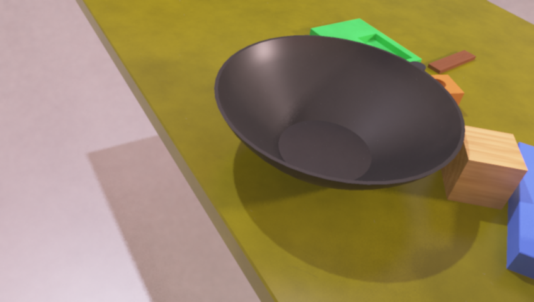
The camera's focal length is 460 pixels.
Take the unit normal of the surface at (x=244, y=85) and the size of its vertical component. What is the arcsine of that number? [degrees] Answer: 42°
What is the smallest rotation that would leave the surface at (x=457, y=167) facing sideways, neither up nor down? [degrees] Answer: 0°
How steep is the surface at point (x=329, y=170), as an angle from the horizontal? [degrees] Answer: 0°
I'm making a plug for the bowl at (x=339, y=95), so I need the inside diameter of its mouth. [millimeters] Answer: 247 mm
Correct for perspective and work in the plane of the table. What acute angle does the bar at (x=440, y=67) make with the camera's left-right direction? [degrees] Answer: 37°
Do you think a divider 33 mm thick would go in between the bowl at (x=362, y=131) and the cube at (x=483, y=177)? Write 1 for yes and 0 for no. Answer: 0
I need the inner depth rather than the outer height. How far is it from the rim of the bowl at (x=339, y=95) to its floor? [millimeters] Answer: 74 mm
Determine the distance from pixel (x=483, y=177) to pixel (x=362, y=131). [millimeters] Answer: 143 mm
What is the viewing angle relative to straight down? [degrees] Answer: 49°
